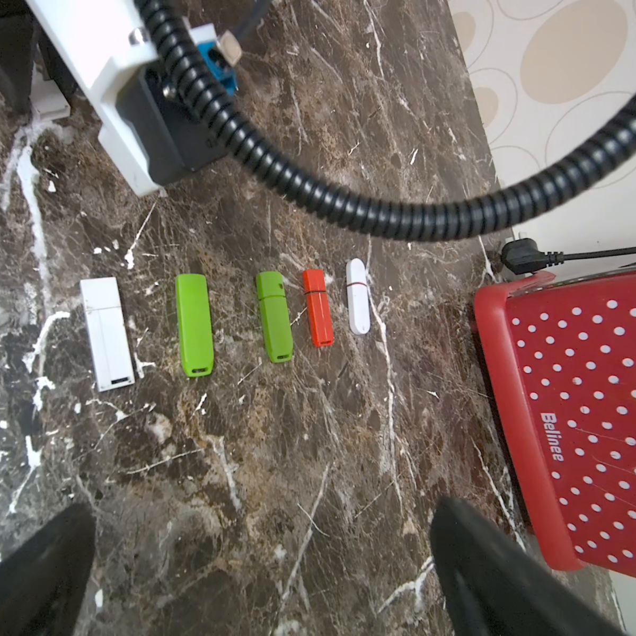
- Suppose someone stood far beyond both objects, looking straight back toward the camera. Which would be nearer to them, the small white plastic block at pixel (353, 270) or the small white usb drive at pixel (103, 306)?
= the small white plastic block
- Would swinging the camera right bring the small white usb drive at pixel (103, 306) closer to the middle of the image?
= no
- In the camera view, which side of the small white usb drive at pixel (103, 306), right or left, faces away from the gripper?
= left
